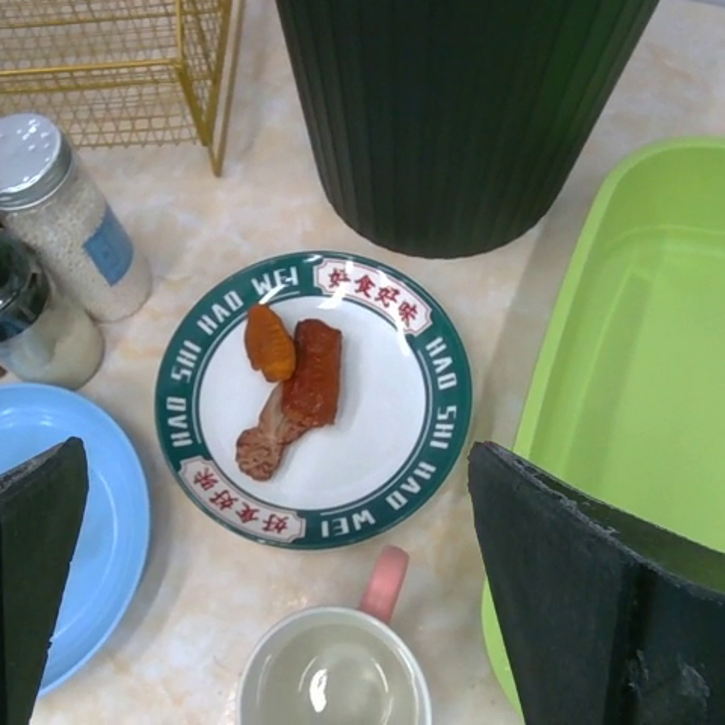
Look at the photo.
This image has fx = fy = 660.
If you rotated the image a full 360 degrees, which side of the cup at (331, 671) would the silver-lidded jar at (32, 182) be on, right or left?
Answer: left
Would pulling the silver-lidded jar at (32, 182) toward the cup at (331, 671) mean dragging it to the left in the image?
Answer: no
